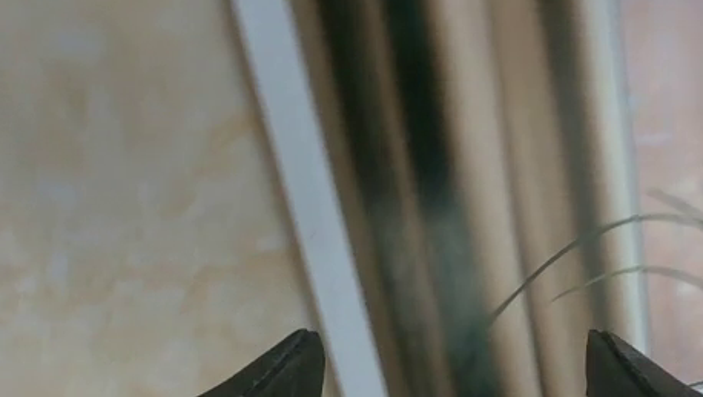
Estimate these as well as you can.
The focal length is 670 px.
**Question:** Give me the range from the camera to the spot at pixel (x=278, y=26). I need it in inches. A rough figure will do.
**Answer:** 9

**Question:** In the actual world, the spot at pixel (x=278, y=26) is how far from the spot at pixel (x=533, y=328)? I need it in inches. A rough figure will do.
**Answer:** 6

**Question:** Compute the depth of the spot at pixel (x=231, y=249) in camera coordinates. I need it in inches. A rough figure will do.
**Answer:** 10

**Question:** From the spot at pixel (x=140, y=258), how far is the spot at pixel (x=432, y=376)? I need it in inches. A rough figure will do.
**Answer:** 5

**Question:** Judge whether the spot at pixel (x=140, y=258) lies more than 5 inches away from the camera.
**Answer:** Yes

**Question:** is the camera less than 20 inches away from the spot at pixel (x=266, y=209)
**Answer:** Yes

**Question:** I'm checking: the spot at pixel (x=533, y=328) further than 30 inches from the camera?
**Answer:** No

